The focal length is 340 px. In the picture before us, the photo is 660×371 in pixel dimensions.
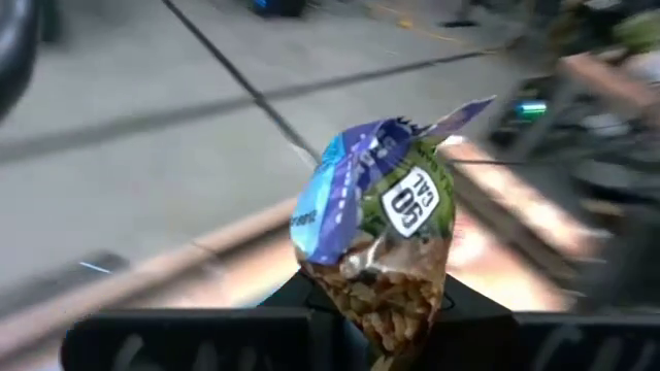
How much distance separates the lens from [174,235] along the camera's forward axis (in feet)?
4.437

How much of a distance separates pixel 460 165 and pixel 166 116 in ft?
5.505

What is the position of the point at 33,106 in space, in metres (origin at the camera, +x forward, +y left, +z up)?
(1.655, 1.498, 0.413)

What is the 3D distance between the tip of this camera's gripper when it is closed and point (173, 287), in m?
0.358

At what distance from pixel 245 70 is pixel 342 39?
47.41 inches

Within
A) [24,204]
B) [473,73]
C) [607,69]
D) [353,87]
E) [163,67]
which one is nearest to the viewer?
[24,204]

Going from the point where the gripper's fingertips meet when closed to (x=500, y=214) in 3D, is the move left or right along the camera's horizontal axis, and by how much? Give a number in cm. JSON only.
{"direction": "right", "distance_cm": 29.9}

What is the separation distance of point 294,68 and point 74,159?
1.570 meters

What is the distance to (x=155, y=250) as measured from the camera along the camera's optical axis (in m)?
1.290

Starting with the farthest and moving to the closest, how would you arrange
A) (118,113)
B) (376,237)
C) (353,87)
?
(353,87) > (118,113) > (376,237)

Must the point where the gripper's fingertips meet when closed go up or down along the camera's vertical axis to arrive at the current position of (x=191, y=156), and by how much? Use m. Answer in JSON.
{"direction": "up", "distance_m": 0.184}

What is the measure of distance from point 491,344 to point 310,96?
238.2 centimetres

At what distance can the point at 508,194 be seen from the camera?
67.3cm

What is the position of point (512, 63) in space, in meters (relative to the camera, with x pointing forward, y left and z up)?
(3.776, -2.049, 1.433)

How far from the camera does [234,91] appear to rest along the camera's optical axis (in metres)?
2.148

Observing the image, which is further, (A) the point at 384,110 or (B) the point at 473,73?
(B) the point at 473,73

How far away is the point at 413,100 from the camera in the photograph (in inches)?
102.73

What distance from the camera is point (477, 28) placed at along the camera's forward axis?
170.32 inches

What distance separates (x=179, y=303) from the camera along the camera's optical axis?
0.382 meters

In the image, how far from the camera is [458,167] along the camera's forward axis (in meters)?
0.681

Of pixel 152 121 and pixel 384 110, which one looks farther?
pixel 384 110

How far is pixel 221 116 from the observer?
1943 millimetres

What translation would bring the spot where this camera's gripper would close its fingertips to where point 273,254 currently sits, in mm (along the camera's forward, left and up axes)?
(347, 90, -70)

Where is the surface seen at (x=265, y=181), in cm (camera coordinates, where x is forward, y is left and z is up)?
(166.5, 33.2, 3.5)

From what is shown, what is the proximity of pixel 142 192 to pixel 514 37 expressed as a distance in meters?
4.320

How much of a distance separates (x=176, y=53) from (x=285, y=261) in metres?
2.357

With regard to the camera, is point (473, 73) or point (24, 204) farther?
point (473, 73)
